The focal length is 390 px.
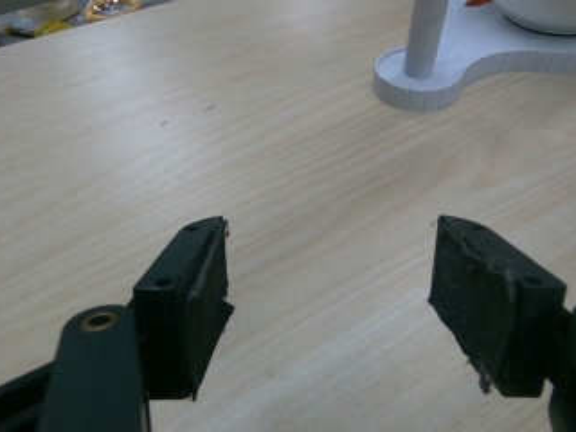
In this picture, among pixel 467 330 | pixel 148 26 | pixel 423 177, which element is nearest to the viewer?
pixel 467 330

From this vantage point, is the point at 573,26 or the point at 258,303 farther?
the point at 573,26

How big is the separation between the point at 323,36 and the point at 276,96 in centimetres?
9.0

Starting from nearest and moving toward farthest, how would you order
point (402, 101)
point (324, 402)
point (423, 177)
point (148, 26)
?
point (324, 402) < point (423, 177) < point (402, 101) < point (148, 26)

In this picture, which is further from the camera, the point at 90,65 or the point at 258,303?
the point at 90,65

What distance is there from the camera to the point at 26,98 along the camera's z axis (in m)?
0.29

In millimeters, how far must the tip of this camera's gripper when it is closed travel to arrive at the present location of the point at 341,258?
71

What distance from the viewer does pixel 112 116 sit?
10.59 inches

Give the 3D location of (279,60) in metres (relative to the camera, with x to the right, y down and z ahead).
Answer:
(-0.006, -0.120, 0.302)

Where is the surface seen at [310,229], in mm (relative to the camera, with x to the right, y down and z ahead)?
(11, 7, 194)

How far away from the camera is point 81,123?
0.874 feet

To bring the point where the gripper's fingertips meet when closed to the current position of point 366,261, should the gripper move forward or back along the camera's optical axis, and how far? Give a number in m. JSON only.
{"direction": "forward", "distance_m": 0.067}

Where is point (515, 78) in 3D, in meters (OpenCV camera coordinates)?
(0.159, -0.096, 0.265)

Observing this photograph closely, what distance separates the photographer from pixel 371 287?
172 mm

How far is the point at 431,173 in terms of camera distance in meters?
0.21

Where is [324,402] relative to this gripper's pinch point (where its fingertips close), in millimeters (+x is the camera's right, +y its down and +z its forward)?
(0, 61, 29)

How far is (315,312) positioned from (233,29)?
273 millimetres

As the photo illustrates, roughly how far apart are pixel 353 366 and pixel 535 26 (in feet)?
0.86

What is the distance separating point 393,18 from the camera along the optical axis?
0.33 meters

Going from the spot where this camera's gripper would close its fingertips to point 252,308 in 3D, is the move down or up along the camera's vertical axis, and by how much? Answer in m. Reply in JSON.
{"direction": "down", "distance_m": 0.032}

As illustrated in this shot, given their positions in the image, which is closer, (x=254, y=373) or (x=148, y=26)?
(x=254, y=373)

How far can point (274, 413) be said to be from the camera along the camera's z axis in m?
0.14

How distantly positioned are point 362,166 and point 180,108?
133mm

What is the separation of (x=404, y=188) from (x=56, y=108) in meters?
0.24

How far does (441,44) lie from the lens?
273 mm

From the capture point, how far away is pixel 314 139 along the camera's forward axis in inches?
9.40

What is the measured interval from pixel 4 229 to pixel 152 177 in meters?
0.08
